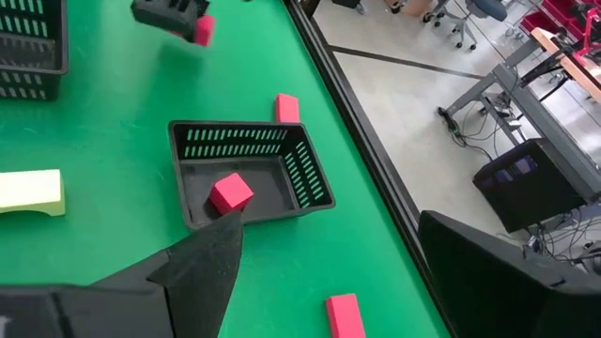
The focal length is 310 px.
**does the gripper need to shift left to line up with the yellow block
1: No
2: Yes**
2

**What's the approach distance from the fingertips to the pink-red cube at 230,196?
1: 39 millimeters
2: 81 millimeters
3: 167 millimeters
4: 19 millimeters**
3

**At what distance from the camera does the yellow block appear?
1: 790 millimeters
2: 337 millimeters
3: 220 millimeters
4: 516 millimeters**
3

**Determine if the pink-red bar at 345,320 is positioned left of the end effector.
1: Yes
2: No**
2

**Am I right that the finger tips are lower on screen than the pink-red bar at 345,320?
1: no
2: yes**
1

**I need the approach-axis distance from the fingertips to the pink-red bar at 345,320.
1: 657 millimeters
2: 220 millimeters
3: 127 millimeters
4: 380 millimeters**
3

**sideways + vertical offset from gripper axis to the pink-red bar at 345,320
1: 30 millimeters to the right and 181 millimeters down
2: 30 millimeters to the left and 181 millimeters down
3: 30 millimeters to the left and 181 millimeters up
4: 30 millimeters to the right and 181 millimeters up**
1

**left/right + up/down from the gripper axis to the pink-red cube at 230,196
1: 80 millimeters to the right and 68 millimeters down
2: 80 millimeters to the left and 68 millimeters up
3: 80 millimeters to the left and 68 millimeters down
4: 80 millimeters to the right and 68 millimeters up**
3

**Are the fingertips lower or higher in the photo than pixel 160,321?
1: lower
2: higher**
2

